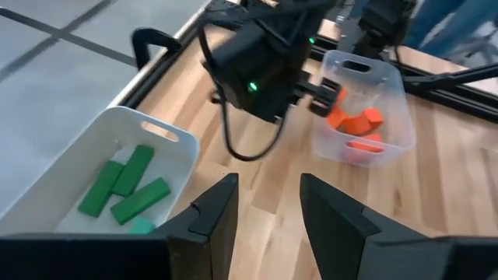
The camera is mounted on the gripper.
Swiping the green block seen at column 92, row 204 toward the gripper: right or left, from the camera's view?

Right

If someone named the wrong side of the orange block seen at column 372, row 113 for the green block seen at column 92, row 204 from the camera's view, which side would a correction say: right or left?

Left

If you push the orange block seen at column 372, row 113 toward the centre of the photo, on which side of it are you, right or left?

Right

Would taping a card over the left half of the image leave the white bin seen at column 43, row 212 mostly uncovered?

No

